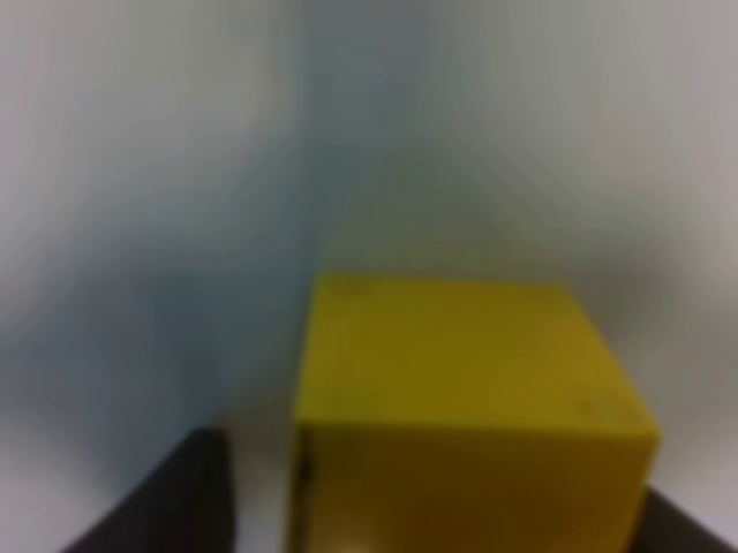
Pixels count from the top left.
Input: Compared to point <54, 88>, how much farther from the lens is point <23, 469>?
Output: Around 0.9 in.
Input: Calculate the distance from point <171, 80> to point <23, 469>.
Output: Around 2.7 in.
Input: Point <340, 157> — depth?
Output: Around 3.8 in.
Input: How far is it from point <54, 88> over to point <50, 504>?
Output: Around 2.7 in.
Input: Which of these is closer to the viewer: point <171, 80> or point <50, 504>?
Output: Point <171, 80>.
